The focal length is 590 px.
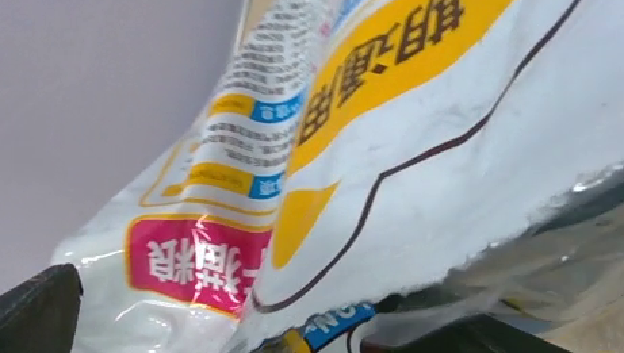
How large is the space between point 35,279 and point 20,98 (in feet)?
1.390

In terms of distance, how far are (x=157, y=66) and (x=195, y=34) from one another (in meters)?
0.050

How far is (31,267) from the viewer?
54.8 cm

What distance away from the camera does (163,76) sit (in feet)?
1.862

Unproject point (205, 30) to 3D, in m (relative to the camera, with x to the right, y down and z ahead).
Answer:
(-0.107, -0.144, 0.579)

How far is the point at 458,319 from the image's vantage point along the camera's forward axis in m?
0.109

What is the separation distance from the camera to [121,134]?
56.0 centimetres

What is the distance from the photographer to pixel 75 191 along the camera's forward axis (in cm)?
55.0

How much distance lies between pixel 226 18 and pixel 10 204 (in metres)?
0.277

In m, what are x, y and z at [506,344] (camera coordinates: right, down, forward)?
(0.031, 0.027, 0.098)

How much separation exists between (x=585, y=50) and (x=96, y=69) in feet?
1.644

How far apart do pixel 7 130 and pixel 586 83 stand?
1.659ft

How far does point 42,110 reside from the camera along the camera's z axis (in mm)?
503

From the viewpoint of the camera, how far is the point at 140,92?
55.7 centimetres

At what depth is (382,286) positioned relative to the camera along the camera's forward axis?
10.2 cm

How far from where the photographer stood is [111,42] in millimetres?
523

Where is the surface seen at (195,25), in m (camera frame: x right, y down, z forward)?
(-0.114, -0.147, 0.570)
